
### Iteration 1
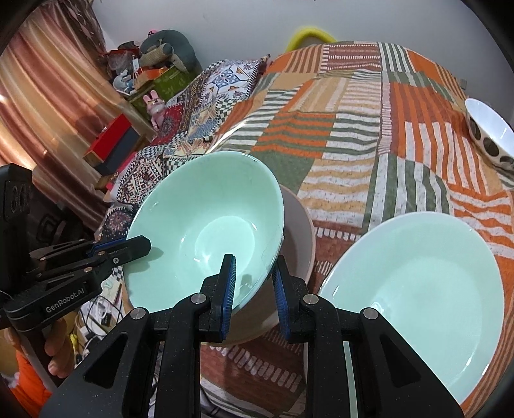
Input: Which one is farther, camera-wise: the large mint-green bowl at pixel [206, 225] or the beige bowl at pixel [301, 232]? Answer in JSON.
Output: {"answer": "large mint-green bowl"}
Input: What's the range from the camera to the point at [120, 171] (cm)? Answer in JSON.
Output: {"answer_cm": 69.3}
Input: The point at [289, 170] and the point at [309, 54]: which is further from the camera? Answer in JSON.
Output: {"answer": "point at [309, 54]"}
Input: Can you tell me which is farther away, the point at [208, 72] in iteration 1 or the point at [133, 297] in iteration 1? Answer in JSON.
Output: {"answer": "point at [208, 72] in iteration 1"}
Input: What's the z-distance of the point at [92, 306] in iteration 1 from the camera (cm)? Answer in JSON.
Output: {"answer_cm": 49.9}

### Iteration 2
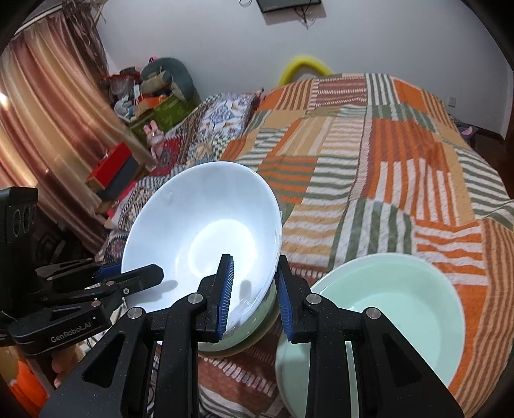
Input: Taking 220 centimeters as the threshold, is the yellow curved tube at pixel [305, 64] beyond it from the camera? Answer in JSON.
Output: {"answer": false}

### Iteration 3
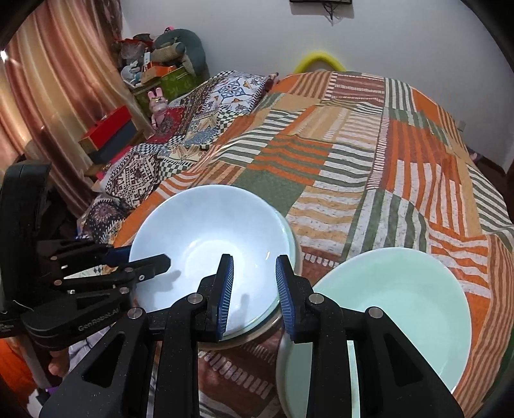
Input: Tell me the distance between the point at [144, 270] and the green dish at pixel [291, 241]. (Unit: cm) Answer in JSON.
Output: {"answer_cm": 12.1}
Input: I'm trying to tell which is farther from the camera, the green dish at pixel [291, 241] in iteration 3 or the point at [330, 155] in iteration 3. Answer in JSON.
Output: {"answer": "point at [330, 155] in iteration 3"}
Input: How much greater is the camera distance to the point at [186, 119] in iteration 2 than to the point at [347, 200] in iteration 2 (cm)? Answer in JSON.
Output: {"answer_cm": 63.1}
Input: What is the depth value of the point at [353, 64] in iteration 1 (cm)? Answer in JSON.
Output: {"answer_cm": 40.8}
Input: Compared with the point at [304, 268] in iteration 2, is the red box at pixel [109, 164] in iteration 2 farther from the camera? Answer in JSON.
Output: {"answer": true}
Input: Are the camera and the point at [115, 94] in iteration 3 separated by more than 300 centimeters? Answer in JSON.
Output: {"answer": false}
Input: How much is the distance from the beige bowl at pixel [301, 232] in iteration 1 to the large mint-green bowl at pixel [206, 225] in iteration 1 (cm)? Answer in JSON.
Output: {"answer_cm": 8.9}
